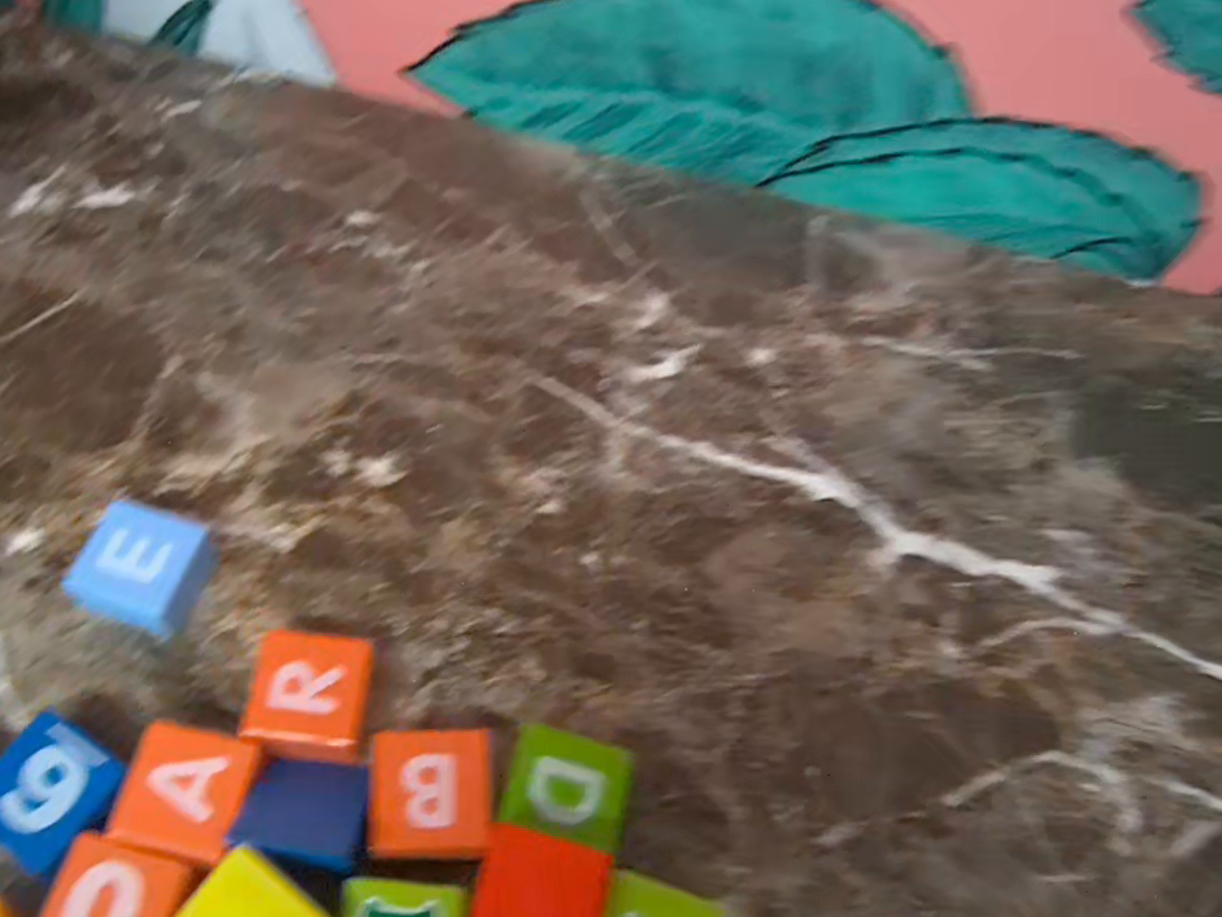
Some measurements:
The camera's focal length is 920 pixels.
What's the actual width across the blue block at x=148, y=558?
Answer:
About 0.035 m
